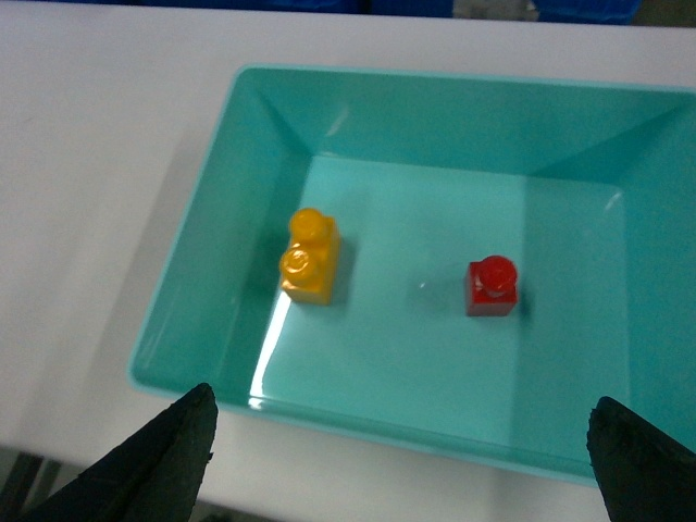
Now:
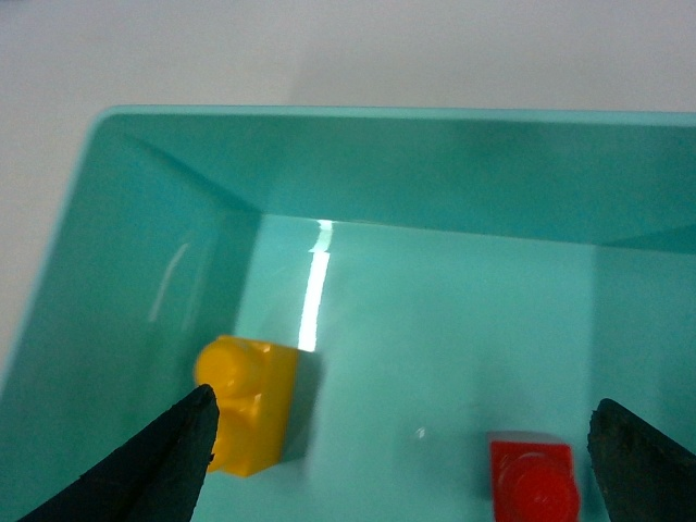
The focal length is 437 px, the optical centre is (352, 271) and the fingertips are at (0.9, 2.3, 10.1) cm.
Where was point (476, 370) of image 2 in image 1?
[455, 245]
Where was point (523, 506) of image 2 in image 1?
[489, 275]
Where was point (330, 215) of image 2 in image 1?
[356, 156]
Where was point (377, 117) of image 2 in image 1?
[396, 75]
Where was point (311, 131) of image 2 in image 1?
[356, 86]
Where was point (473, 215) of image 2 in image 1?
[449, 153]
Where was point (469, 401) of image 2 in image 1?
[451, 263]
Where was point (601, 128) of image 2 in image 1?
[529, 87]
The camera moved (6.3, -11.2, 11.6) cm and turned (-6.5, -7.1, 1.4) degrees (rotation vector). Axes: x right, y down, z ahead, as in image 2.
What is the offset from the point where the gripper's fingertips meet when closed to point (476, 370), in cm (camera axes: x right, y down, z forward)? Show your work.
In image 1: (455, 245)
Lens distortion: small
Corrected for the turn = (455, 245) rotated by (6.5, 7.1, -1.4) degrees = (515, 189)
Shift in y = 189 - 370 = -181 px
Pixels from centre = 189 - 271 = -82 px
Depth = (focal length · move down - pixels from centre · move ahead) / shift = (437 · (-11.2) - (-82) · 11.6) / (-181) = (-4894.4 - (-951.2)) / (-181) = -3943.2 / (-181) = 21.8 cm
Right of the camera = (x - centre x) · depth / focal length = (476 - 352) · 21.8 / 437 = 6.2 cm
Down from the camera = (y - centre y) · depth / focal length = (370 - 271) · 21.8 / 437 = 4.9 cm
Offset = (right, down, depth) - fingertips = (6.2, 4.9, 21.8) - (0.9, 2.3, 10.1) = (5.3, 2.6, 11.7) cm
Between the fingers? no
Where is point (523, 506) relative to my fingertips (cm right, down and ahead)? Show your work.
In image 1: (489, 275)
Lens distortion: small
Corrected for the turn = (489, 275) rotated by (6.5, 7.1, -1.4) degrees = (552, 220)
Shift in y = 220 - 506 = -286 px
Pixels from centre = 220 - 271 = -51 px
Depth = (focal length · move down - pixels from centre · move ahead) / shift = (437 · (-11.2) - (-51) · 11.6) / (-286) = (-4894.4 - (-591.6)) / (-286) = -4302.8 / (-286) = 15.0 cm
Right of the camera = (x - centre x) · depth / focal length = (523 - 352) · 15.0 / 437 = 5.9 cm
Down from the camera = (y - centre y) · depth / focal length = (506 - 271) · 15.0 / 437 = 8.1 cm
Offset = (right, down, depth) - fingertips = (5.9, 8.1, 15.0) - (0.9, 2.3, 10.1) = (5.0, 5.8, 4.9) cm
Between the fingers? no
